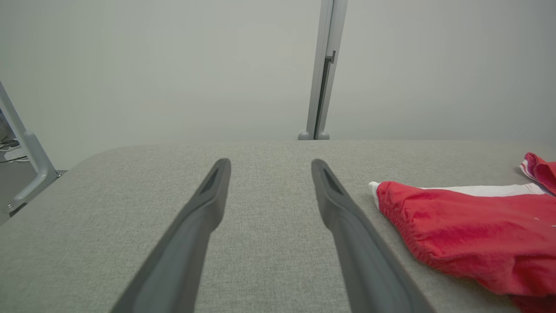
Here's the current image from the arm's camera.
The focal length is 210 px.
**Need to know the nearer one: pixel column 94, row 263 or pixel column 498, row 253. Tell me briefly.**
Should be pixel column 498, row 253.

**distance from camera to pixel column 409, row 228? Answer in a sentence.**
It's roughly 8.0 inches from the lens.

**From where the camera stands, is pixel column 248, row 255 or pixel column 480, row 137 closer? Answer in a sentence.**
Pixel column 248, row 255 is nearer.

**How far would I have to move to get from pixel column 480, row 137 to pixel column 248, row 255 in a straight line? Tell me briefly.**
Just about 39.2 inches.

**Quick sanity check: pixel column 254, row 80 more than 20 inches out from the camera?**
Yes.

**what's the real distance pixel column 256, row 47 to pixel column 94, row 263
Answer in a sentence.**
My estimate is 23.0 inches.

